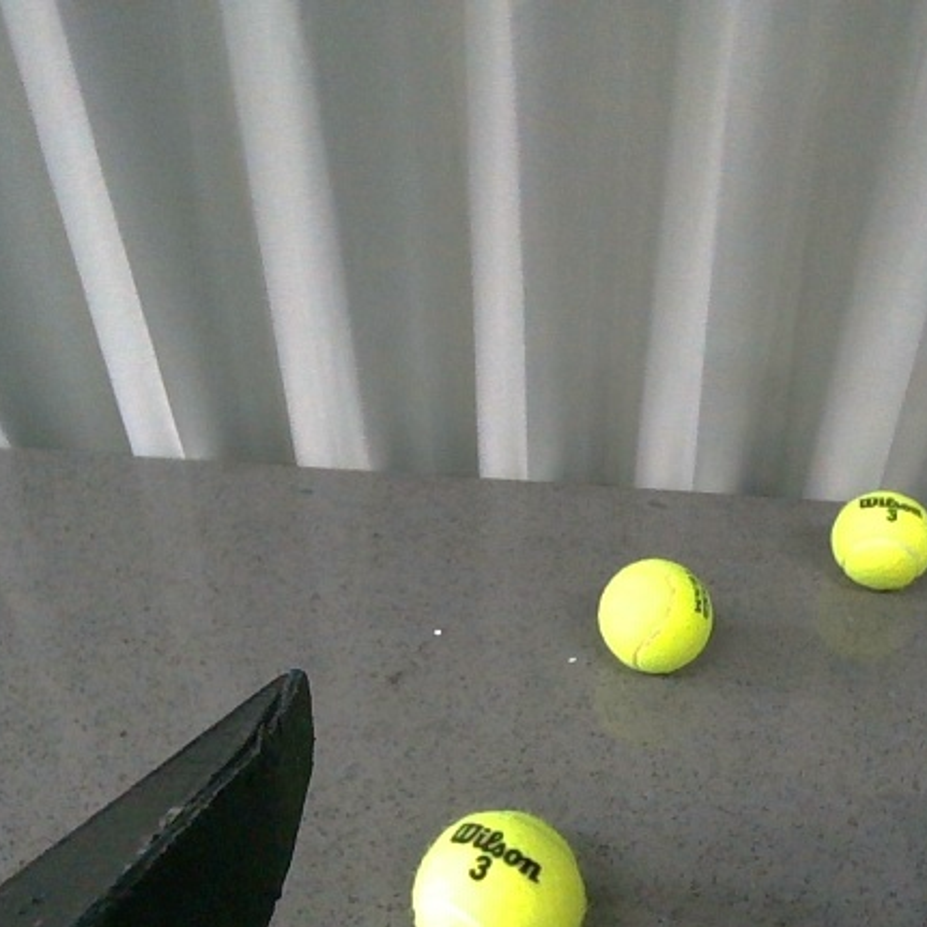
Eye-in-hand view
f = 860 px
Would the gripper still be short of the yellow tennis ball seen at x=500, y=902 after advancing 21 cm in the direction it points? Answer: Nope.
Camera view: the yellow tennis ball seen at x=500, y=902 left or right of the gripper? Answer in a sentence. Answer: In this image, the yellow tennis ball seen at x=500, y=902 sits on the gripper's left.
